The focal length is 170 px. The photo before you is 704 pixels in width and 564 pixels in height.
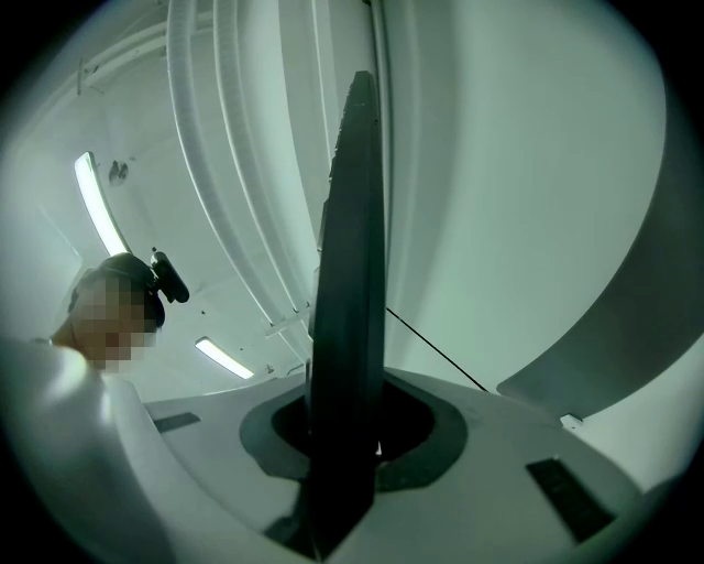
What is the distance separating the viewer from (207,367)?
187.2 centimetres

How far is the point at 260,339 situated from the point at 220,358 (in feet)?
2.302

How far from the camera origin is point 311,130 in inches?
22.89

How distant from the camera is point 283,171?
718 mm

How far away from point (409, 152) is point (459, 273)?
0.549 metres

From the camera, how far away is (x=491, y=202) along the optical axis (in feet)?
1.293

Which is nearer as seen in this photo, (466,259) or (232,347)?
(466,259)

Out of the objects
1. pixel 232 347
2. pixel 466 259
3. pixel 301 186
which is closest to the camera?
pixel 466 259

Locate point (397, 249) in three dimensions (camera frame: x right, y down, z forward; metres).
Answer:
(0.259, -0.193, 0.912)

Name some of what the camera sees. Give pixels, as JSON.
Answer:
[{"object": "keyboard", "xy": [345, 329]}]

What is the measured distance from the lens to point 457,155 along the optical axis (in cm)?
41.3

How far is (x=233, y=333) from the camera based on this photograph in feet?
6.829

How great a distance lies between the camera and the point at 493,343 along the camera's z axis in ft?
1.975

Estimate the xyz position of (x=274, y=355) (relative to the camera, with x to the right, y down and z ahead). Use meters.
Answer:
(-1.391, 1.285, 2.699)

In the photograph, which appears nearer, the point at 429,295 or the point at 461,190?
the point at 461,190

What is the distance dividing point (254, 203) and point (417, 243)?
82.1 cm

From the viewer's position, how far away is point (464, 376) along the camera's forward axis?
830 millimetres

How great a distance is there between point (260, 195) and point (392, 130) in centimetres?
67.4
